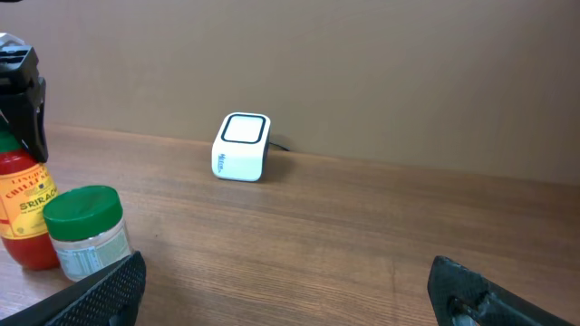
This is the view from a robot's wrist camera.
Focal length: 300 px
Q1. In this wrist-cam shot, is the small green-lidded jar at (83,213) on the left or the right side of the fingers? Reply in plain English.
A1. Relative to the gripper, the small green-lidded jar at (83,213) is on the left.

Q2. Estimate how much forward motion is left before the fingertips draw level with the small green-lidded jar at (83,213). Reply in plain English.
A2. Along the tool axis, the small green-lidded jar at (83,213) sits beyond the tool tip by 15.5 centimeters.

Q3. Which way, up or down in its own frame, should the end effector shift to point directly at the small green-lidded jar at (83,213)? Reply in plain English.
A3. In the tool frame, pointing straight at the small green-lidded jar at (83,213) requires the gripper to move down.

